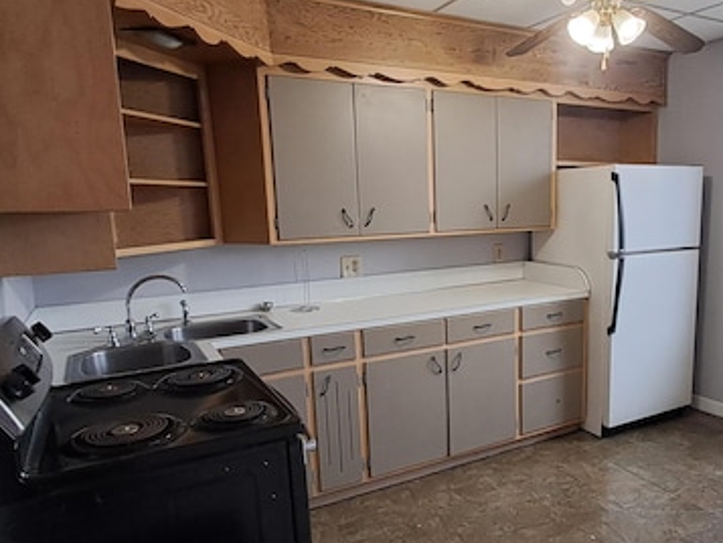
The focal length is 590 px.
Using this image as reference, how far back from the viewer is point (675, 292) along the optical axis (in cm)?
345

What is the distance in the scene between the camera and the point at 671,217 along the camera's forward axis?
11.1 feet

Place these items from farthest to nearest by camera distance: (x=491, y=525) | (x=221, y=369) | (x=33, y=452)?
(x=491, y=525), (x=221, y=369), (x=33, y=452)

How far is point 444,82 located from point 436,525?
230 centimetres

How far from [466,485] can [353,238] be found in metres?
1.42

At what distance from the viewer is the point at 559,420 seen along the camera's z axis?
11.2ft

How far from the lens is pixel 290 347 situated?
2.75 metres

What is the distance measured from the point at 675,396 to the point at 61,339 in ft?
11.3

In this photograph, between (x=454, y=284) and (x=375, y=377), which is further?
(x=454, y=284)

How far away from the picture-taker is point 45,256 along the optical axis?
193 cm

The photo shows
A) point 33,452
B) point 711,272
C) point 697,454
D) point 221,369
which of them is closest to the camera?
point 33,452

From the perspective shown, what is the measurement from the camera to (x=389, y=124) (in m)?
3.19

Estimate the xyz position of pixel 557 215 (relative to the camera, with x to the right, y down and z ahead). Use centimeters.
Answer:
(126, -35, 364)

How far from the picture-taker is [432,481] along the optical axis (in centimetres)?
306

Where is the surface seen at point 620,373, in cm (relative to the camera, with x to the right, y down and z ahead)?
(157, 62, 333)

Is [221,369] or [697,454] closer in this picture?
[221,369]

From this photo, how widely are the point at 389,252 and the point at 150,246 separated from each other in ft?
4.36

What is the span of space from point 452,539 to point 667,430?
1.80 meters

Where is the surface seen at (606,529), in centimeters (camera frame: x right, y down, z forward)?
(109, 115, 242)

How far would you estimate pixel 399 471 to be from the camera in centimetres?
303

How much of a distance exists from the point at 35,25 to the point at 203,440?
2.89ft

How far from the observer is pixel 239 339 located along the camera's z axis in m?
2.69

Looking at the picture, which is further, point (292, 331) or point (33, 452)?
point (292, 331)
